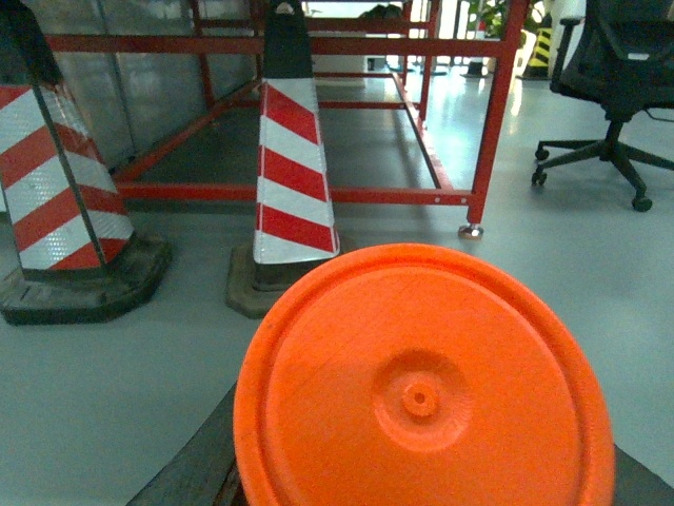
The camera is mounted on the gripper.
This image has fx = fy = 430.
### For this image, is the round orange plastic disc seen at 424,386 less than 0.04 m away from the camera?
No

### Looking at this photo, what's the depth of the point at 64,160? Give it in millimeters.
It's about 900 mm away.

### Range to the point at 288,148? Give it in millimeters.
I'd estimate 933 mm.

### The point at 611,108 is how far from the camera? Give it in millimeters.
Looks like 1532 mm.

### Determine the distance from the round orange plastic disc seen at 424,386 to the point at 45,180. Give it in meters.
I'd say 1.086 m.

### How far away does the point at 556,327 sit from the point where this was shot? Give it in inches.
Estimated at 2.5 in.

